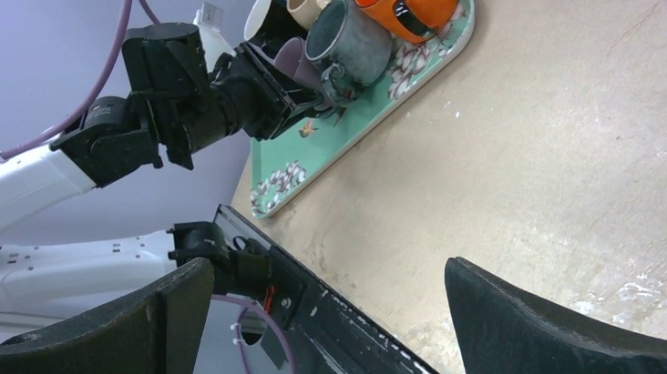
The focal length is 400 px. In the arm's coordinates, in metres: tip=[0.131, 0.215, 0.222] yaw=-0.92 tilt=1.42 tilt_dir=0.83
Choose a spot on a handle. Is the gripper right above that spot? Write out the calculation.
Handle: pixel (343, 93)
Going straight down, the gripper lands at: (570, 329)
Gap right in the image ≈ -0.160 m
Gap up in the image ≈ 0.295 m
Image right, in the arm's axes = (cos(yaw), sin(yaw)) = (cos(-0.92), sin(-0.92)) = (0.606, -0.796)
Image up, in the arm's axes = (-sin(yaw), cos(yaw)) = (0.796, 0.606)
Move = gap right * image right + gap up * image up = -0.160 * (0.606, -0.796) + 0.295 * (0.796, 0.606) = (0.138, 0.306) m
Goal = tip + move = (0.131, 0.215) + (0.138, 0.306) = (0.269, 0.521) m
Distance to move = sqrt(0.138^2 + 0.306^2) = 0.336 m
Lined up (within 0.02 m)? 0.336 >= 0.02, so no
